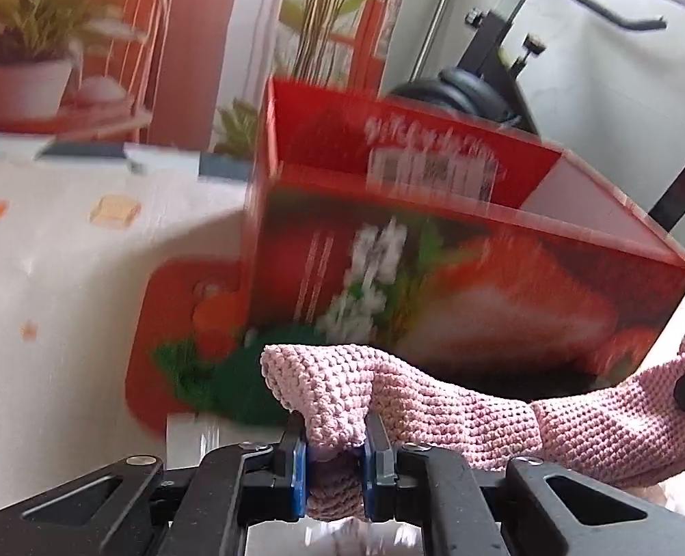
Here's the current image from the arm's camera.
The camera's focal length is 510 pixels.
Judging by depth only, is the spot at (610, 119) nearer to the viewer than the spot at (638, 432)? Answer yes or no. no
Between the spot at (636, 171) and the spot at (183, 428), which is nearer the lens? the spot at (183, 428)
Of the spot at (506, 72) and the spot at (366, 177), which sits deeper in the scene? the spot at (506, 72)
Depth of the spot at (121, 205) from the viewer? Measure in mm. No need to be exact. 430 mm
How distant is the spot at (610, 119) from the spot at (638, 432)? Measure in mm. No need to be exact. 1238 mm
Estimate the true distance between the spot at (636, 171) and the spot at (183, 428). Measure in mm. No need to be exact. 1271 mm
